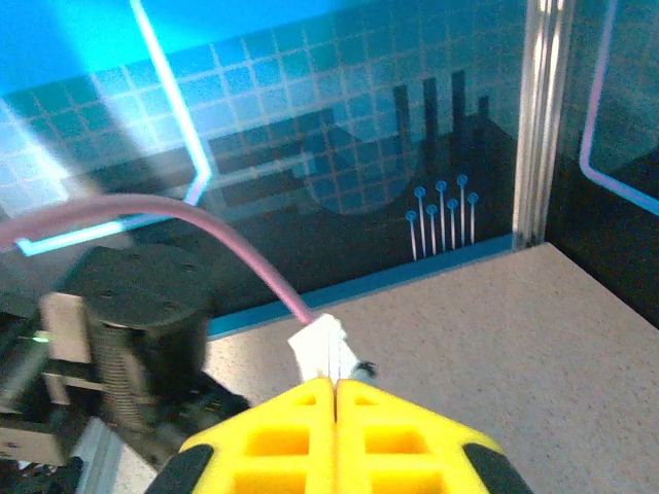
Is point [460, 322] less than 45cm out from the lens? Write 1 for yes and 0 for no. 0
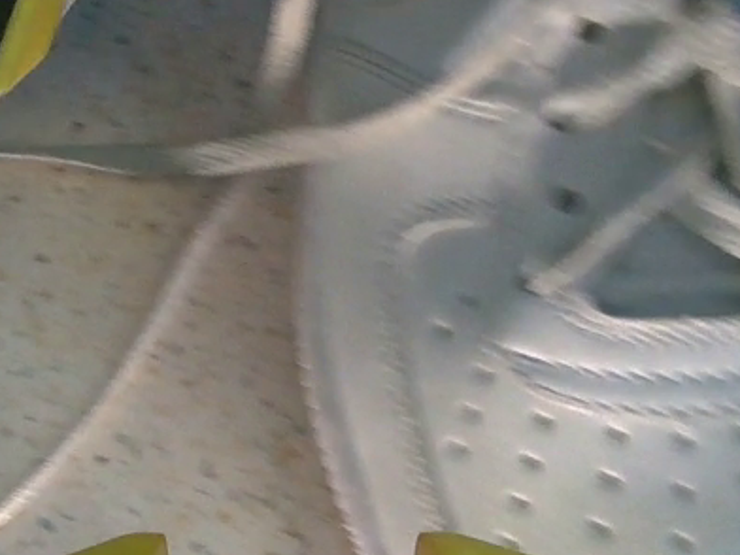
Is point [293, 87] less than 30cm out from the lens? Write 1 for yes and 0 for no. 1
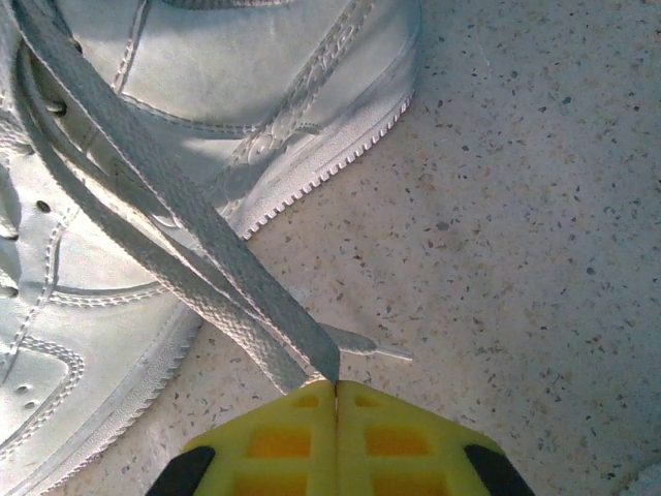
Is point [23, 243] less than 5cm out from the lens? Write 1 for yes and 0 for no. 0
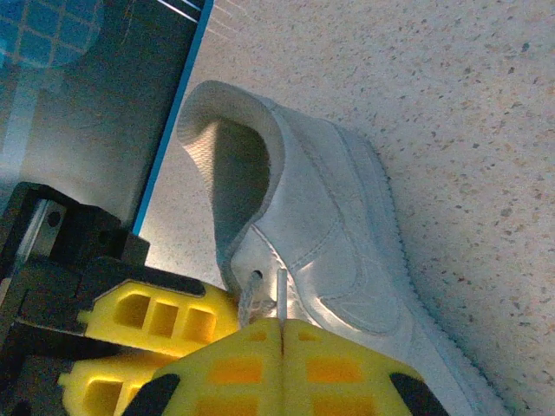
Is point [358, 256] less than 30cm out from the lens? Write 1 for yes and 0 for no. 1
